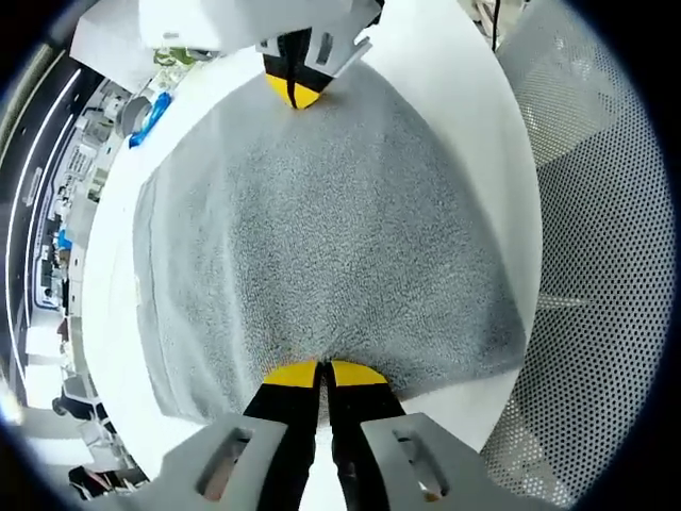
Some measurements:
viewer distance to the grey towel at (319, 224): 12.5 centimetres
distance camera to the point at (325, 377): 10.6 centimetres
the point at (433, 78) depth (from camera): 13.1 centimetres
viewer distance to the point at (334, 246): 11.9 centimetres
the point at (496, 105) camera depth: 11.0 centimetres
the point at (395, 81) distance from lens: 14.2 centimetres
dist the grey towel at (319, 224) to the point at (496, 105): 17.1 centimetres
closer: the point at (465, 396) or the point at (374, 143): the point at (465, 396)
